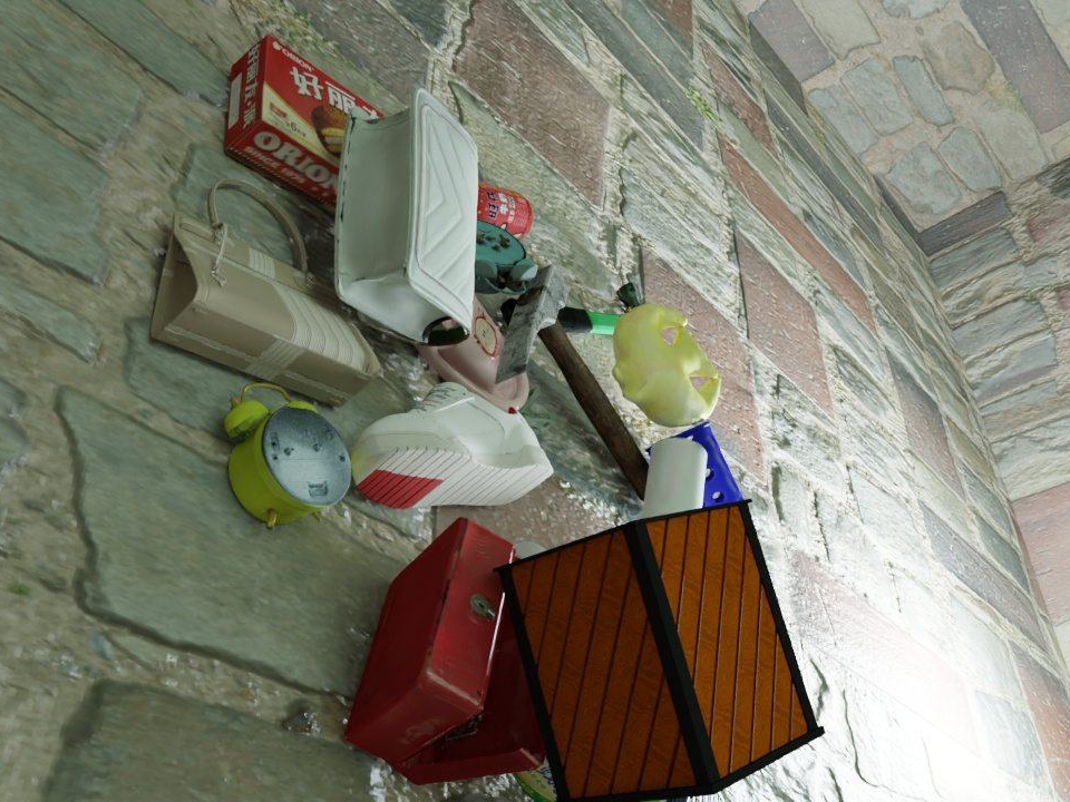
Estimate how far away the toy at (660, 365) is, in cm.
127.1
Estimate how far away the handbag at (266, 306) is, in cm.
86.2
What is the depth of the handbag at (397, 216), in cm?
93.1
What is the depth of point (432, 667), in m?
0.708
